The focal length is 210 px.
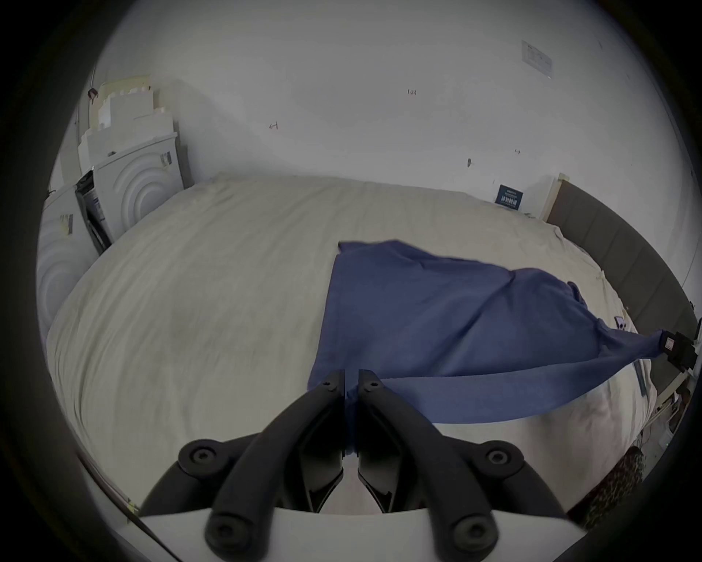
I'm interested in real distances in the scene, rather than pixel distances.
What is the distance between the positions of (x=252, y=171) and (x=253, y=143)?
157 millimetres

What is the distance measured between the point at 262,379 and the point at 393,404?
0.651ft

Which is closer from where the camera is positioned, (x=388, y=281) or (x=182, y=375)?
(x=182, y=375)

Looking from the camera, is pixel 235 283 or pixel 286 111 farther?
pixel 286 111

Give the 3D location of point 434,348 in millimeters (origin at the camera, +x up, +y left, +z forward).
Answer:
(-83, -103, 236)

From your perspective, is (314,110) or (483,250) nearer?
(483,250)

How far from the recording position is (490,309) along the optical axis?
0.294 meters

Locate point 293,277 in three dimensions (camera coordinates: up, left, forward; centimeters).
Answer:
(0.8, 9.9, 34.5)

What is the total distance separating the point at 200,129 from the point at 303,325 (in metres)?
1.334

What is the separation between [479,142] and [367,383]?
116.4cm

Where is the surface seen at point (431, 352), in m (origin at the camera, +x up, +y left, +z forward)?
(-0.087, -0.098, 0.233)

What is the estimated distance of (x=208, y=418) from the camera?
0.166 meters

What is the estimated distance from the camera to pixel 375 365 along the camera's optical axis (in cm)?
22.1

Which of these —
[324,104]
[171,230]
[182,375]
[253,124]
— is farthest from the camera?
[253,124]

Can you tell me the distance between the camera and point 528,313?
291 mm

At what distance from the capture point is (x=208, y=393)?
187 mm

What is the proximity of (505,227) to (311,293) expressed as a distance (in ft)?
2.472

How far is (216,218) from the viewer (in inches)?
20.09

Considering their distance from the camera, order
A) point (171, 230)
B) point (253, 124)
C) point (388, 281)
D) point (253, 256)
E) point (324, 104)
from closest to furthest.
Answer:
point (388, 281)
point (253, 256)
point (171, 230)
point (324, 104)
point (253, 124)

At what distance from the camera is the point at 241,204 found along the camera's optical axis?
0.589m

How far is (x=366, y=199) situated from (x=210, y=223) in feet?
1.633

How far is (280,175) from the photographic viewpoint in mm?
969

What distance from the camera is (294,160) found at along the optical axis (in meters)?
0.913
